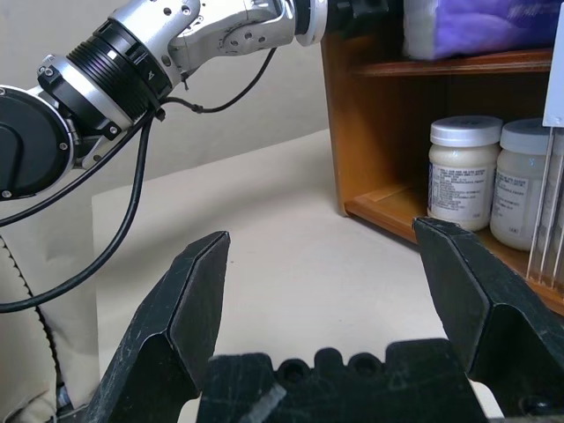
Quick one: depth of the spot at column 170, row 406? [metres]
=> Around 0.070 m.
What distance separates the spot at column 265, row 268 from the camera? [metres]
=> Around 0.324 m.
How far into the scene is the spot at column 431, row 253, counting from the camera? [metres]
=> Around 0.097 m.
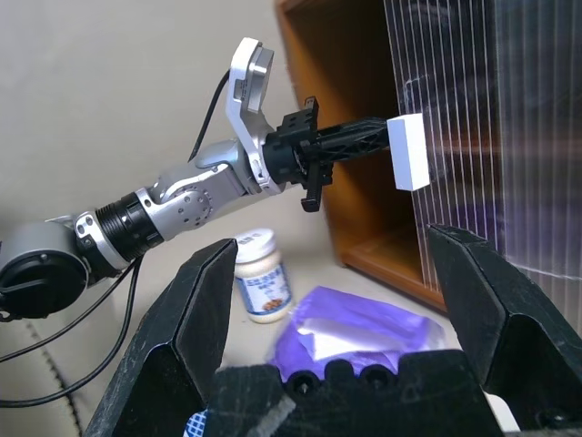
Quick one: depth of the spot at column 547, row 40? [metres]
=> Around 0.198 m.
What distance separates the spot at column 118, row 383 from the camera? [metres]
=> Around 0.061 m.
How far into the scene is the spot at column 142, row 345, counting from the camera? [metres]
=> Around 0.066 m.
